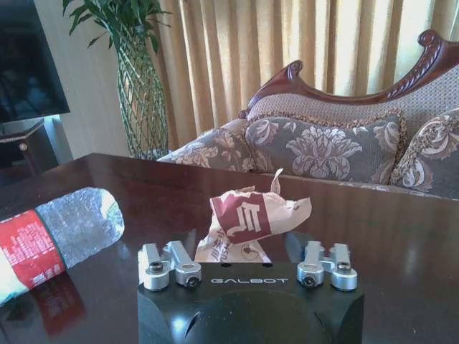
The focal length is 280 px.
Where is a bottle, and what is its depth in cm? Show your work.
Position in the image: (46, 239)
Edge pixels: (34, 208), (66, 268)
Apparent span = √((66 - 34)² + (268 - 208)²) = 68 px
Real span ≈ 6.0 cm
Distance = focal length × real span / apparent span = 280 × 6.0 / 68 = 24.7 cm
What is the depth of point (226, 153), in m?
1.313
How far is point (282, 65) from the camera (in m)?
2.025
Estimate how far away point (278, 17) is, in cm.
190.8
